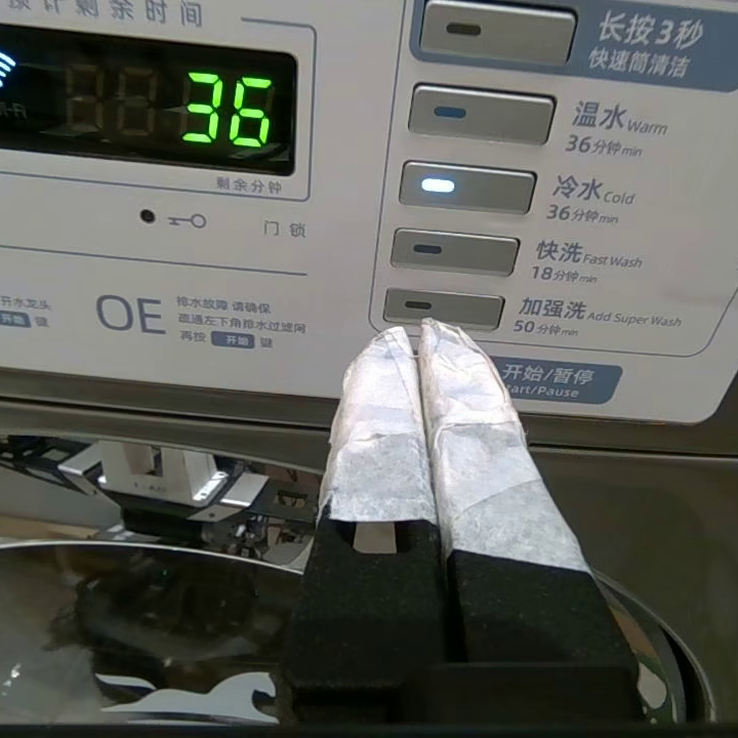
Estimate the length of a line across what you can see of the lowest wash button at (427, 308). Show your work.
Actual size ~ 2.6 cm
Endpoints: (385, 305), (500, 314)
Apparent size = sqrt((500 - 385)**2 + (314 - 305)**2) = 115 px
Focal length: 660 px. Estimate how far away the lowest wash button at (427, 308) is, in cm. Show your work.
Distance = focal length * actual size / apparent size = 660 * 2.6 / 115 = 14.9 cm
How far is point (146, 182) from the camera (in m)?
0.131
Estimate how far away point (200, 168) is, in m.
0.129
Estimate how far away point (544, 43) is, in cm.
11.3
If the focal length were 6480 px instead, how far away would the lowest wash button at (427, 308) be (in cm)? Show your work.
Distance = focal length * actual size / apparent size = 6480 * 2.6 / 115 = 146.5 cm
